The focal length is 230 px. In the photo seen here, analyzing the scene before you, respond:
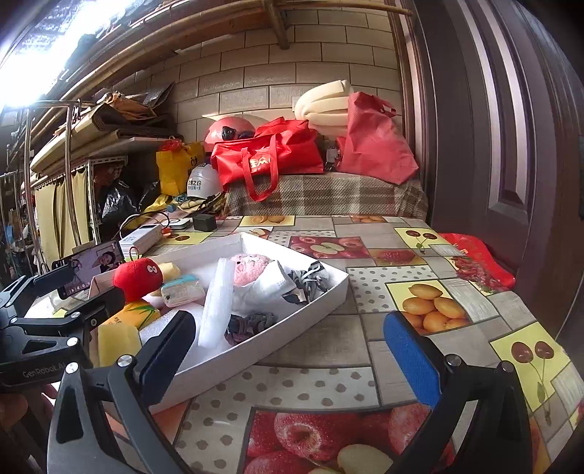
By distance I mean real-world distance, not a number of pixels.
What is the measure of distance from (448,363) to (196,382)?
0.174 meters

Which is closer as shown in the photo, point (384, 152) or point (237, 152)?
point (384, 152)

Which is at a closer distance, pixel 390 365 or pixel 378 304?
pixel 390 365

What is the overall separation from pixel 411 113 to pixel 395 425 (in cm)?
102.0

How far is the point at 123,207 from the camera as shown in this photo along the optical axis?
857 mm

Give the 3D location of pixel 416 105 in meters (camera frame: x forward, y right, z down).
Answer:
(0.663, 0.511, -0.568)

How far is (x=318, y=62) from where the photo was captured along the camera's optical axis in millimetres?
855

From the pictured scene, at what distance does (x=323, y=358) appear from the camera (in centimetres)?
20.1

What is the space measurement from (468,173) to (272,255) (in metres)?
0.791

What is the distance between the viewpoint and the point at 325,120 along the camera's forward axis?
2.472 ft

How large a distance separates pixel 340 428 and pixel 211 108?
1330mm

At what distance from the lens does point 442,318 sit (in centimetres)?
23.0

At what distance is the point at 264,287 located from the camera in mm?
249

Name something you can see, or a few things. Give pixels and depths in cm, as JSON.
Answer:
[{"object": "dark scrunchie", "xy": [252, 322], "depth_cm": 20.2}, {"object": "pink plush", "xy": [250, 269], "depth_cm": 30.0}, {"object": "red plush apple", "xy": [136, 279], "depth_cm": 21.9}, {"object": "white shallow box", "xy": [292, 330], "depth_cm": 21.7}]

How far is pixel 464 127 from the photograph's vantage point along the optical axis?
1.812 ft

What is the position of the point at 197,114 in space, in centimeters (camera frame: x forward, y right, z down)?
(101.8, -50.9, -74.0)

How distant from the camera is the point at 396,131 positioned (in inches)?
25.73

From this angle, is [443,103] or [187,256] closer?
[187,256]
